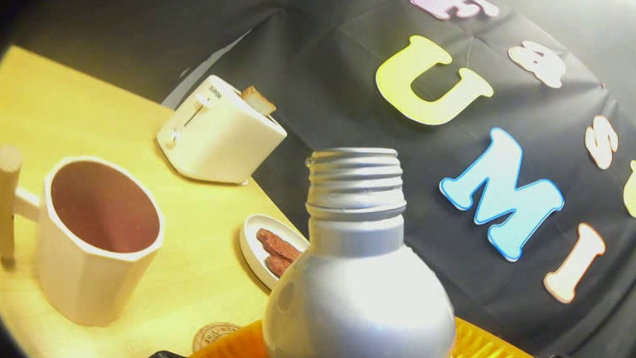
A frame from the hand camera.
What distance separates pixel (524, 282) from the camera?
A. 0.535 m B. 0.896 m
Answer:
A.
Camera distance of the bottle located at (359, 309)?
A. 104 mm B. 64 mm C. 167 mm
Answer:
B.
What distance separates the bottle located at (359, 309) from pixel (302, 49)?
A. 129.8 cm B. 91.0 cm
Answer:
B.
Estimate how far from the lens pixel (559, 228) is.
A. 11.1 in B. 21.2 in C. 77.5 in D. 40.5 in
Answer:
B.
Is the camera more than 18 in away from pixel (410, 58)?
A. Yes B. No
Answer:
A.
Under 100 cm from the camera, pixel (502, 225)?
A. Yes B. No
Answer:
A.
